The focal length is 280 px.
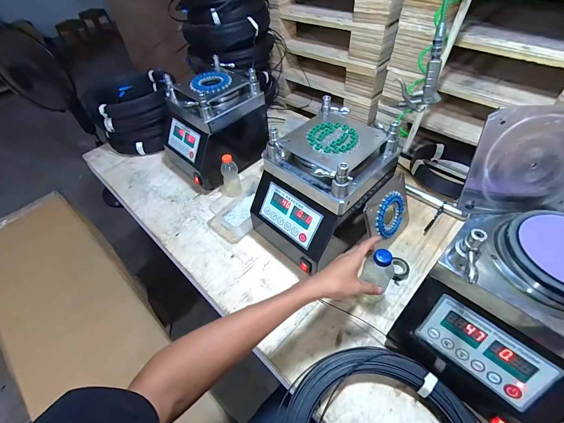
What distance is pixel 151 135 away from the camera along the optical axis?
3.311 ft

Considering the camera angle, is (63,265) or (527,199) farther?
(63,265)

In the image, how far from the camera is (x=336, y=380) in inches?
19.54

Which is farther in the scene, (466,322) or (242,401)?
(242,401)

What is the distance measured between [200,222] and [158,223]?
0.128 metres

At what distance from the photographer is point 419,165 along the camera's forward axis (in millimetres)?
839

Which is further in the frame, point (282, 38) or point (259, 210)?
point (282, 38)

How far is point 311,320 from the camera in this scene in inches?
23.80

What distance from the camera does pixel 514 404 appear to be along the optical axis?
39.9 centimetres

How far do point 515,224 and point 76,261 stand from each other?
1.248 m

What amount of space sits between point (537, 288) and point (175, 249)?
74.1 centimetres

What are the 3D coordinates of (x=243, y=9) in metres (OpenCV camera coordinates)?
(-0.134, -0.703, 0.942)

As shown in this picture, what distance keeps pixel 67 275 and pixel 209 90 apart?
83.7 cm

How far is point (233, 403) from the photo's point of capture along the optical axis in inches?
43.00

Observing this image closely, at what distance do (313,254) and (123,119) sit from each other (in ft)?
2.677

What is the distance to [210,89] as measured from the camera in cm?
77.1

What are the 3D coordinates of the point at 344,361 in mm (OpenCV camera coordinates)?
(112, 271, 504)

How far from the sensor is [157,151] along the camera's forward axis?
1041mm

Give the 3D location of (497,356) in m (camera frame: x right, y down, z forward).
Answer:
(0.310, 0.208, 0.407)

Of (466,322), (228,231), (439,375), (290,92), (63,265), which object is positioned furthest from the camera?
(290,92)

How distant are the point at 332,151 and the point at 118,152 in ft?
3.018

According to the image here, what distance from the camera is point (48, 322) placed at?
0.898 metres

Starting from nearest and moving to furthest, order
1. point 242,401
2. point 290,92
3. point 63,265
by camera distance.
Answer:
point 63,265, point 242,401, point 290,92
